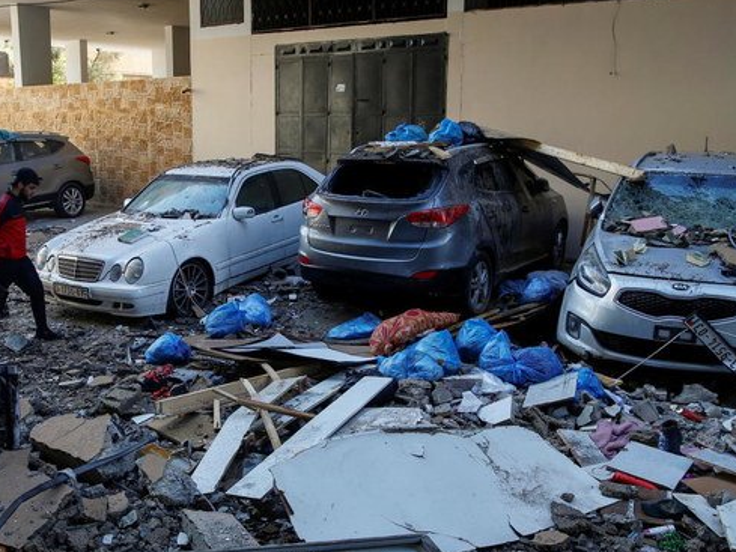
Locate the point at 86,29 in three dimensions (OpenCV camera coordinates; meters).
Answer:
(-9.01, -7.91, 23.93)

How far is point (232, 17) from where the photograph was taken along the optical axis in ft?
49.8

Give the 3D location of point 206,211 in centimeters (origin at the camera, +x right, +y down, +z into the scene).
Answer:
(-193, -77, 903)

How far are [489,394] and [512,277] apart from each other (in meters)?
3.72

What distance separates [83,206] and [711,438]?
13.9 metres

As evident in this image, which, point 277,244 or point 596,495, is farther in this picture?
point 277,244

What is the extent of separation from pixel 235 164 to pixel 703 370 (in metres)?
6.09

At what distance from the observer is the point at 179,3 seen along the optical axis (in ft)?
62.2

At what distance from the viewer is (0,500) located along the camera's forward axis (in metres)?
4.17

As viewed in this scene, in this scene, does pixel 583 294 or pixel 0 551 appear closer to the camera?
pixel 0 551

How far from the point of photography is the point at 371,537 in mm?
3958

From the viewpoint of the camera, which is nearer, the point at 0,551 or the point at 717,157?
the point at 0,551

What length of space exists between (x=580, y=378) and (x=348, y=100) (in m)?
8.88

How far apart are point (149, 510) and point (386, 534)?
1.40 m

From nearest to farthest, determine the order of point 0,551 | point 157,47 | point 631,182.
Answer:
1. point 0,551
2. point 631,182
3. point 157,47

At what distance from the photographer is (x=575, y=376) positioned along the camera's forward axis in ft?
19.8

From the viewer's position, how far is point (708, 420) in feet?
18.6

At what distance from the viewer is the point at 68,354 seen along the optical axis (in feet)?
24.0

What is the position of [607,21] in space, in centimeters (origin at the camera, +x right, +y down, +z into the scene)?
(346, -369, 1120)

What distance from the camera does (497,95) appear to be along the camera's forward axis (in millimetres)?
12212

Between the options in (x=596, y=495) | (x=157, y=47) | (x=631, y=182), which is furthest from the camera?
(x=157, y=47)

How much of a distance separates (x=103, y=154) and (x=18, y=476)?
1406cm

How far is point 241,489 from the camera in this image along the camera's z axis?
14.7 feet
